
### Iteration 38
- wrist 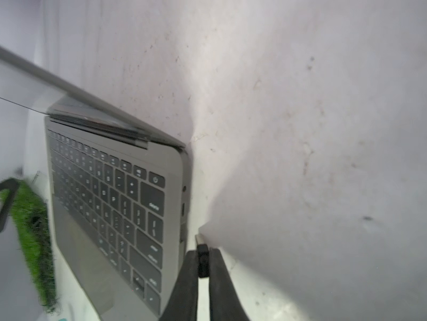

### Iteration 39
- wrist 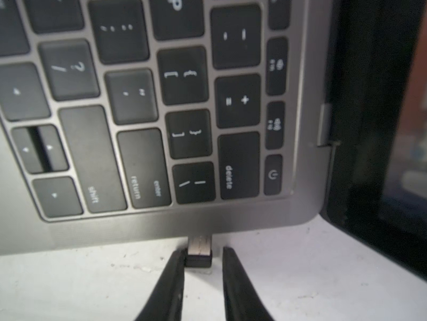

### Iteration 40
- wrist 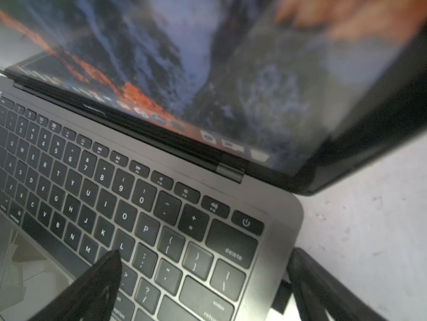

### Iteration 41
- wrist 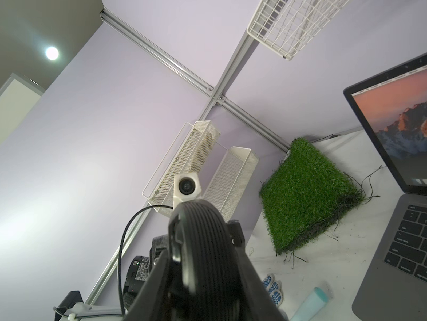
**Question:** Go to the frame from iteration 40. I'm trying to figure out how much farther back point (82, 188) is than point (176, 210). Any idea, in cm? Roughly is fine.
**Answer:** Measured from the camera, point (82, 188) sits behind point (176, 210) by 2 cm.

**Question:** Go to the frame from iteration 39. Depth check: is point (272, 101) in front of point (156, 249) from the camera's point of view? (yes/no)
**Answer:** yes

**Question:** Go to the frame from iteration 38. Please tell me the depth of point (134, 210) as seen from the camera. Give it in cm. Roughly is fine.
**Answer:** The depth of point (134, 210) is 14 cm.

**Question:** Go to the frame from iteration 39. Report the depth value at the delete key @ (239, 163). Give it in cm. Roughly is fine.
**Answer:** The delete key @ (239, 163) has a depth from the camera of 8 cm.

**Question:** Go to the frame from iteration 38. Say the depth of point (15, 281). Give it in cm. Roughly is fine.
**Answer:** The camera sees point (15, 281) at a depth of 55 cm.

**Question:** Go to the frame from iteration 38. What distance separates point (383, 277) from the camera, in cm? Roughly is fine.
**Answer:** In camera coordinates, point (383, 277) has a depth of 7 cm.

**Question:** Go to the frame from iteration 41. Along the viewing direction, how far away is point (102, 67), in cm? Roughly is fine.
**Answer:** Relative to the camera, point (102, 67) sits at a depth of 68 cm.

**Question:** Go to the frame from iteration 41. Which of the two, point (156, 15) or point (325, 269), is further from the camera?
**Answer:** Of point (156, 15) and point (325, 269), the one with the larger depth is point (156, 15).

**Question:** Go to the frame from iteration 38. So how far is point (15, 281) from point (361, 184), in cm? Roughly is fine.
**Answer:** The real-world distance between point (15, 281) and point (361, 184) is approximately 92 cm.

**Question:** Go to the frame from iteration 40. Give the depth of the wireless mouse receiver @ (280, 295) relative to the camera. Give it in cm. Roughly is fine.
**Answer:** The wireless mouse receiver @ (280, 295) appears at a camera distance of 10 cm.

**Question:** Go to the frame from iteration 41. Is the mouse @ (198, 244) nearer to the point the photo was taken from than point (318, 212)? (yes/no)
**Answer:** yes

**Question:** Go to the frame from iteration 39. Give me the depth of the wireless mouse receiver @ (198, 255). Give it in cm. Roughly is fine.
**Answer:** The distance from the camera to the wireless mouse receiver @ (198, 255) is 9 cm.

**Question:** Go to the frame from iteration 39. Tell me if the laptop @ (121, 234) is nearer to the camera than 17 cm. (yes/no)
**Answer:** yes

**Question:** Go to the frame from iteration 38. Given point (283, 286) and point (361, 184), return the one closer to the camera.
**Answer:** Depth-wise, of point (283, 286) and point (361, 184), the nearer is point (361, 184).

